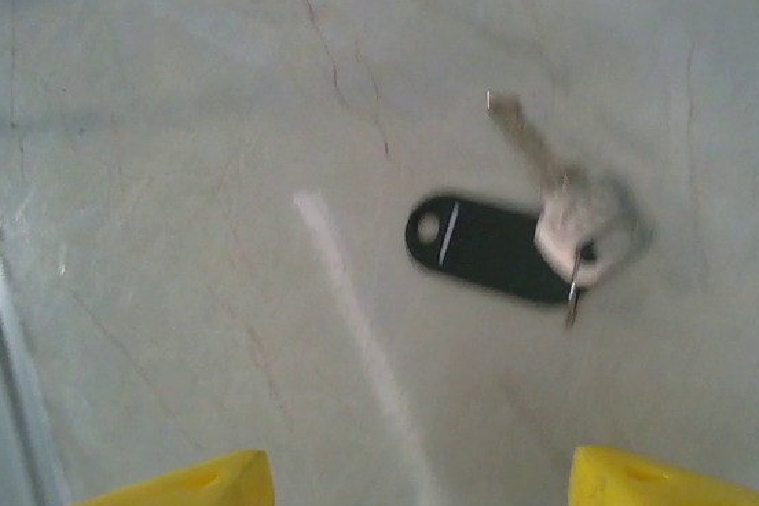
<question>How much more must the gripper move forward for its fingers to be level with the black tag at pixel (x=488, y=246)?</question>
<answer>5.8cm</answer>
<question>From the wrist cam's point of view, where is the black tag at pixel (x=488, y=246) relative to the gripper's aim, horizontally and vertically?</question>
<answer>1.8cm right and 1.8cm up</answer>
